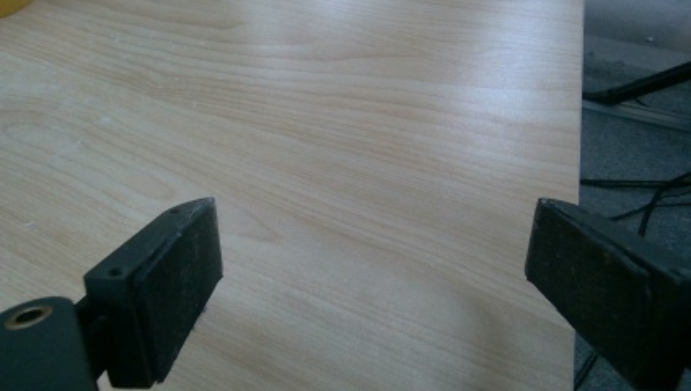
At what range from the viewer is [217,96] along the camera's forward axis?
180mm

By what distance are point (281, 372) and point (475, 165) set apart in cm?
10.6

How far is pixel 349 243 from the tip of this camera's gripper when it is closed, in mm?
19

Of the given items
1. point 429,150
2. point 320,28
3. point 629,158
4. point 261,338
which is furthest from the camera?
point 629,158

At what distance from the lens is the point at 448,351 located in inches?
4.06

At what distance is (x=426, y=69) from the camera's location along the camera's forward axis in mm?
190

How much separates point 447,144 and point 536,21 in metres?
0.128

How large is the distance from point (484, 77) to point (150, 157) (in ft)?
0.548

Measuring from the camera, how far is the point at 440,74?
18.6cm

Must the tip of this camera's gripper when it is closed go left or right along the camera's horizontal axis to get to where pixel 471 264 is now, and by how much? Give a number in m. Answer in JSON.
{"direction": "right", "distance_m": 0.034}

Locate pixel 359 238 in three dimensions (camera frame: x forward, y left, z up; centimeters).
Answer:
(12.7, -0.5, -1.6)

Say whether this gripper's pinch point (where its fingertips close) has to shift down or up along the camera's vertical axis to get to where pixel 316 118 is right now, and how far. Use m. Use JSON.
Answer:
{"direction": "up", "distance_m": 0.043}

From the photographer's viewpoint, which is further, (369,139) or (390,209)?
(369,139)

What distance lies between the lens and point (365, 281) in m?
0.117

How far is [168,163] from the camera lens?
153 mm

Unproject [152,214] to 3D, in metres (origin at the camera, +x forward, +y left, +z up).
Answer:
(0.137, 0.075, -0.007)

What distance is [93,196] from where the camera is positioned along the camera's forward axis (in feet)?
0.468

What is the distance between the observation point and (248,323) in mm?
110

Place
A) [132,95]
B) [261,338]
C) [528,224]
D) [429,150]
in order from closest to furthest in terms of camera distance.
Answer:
[261,338], [528,224], [429,150], [132,95]

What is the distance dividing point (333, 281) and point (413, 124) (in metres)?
0.084

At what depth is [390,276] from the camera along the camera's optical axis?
118 mm

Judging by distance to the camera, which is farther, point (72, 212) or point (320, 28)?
point (320, 28)

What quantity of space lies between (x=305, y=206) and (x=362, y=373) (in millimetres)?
63

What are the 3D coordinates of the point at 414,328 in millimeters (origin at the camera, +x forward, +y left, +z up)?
(108, -21, -41)

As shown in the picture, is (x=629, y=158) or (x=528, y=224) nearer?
(x=528, y=224)

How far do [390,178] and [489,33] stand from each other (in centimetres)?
13.1

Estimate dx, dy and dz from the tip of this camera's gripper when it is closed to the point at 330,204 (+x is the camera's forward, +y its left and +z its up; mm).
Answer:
(25, 15, 3)
